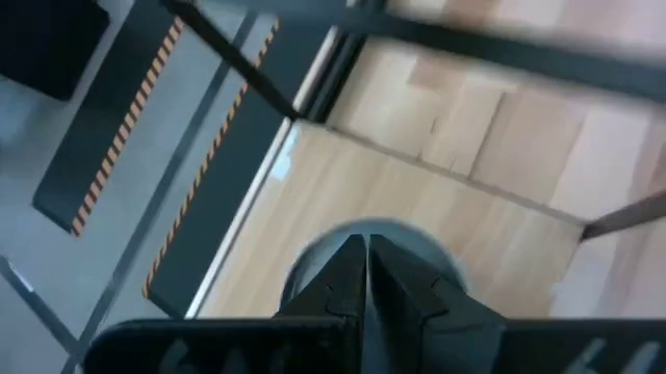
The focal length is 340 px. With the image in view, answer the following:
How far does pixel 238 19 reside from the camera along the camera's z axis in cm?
169.1

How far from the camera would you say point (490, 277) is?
0.186 meters

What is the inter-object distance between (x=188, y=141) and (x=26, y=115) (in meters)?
1.323

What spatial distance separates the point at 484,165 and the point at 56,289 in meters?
1.984

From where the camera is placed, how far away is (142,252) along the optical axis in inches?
55.98

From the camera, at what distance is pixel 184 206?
140.0 centimetres

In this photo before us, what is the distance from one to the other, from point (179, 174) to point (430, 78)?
1402mm

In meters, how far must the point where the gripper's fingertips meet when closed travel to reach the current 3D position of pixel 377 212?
0.110

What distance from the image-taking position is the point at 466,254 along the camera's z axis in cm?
19.3

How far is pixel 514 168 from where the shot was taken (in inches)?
9.32

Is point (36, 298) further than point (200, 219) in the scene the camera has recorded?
Yes

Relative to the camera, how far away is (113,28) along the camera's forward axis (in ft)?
6.285

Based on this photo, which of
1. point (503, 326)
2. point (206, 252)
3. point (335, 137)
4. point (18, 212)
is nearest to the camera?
point (503, 326)

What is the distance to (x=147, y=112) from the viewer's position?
163.3 centimetres

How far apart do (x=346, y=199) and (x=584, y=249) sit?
0.154m

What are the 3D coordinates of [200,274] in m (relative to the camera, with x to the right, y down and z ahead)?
(-0.519, 0.324, 1.283)

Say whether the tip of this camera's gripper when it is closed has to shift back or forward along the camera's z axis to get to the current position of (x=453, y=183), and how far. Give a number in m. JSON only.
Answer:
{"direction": "forward", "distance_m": 0.096}

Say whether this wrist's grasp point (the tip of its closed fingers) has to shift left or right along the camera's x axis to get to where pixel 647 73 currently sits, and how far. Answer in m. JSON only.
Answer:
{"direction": "right", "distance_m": 0.052}

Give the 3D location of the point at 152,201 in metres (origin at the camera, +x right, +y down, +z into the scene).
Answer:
(-0.807, 0.048, 1.473)

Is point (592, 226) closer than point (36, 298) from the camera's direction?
Yes

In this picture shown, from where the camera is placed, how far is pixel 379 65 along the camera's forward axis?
0.297 metres

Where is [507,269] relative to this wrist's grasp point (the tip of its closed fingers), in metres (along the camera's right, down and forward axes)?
(0.084, 0.025, 0.075)

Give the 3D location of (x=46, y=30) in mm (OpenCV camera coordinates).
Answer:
(-1549, -855, 1784)

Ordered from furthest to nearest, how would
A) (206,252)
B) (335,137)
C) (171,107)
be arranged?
1. (171,107)
2. (206,252)
3. (335,137)

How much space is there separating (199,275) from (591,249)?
1.306 meters

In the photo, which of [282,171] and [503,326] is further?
[282,171]

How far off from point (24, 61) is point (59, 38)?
21.3 centimetres
